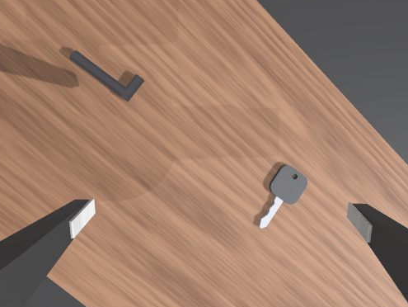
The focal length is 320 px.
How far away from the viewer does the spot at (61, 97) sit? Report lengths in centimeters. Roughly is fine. 20 cm.
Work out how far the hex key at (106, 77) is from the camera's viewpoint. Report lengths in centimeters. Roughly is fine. 20 cm.
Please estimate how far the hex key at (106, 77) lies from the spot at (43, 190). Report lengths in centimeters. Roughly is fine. 8 cm.
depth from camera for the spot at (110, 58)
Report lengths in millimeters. 207 mm.
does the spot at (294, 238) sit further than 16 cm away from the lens Yep.
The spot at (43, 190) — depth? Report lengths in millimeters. 206 mm.
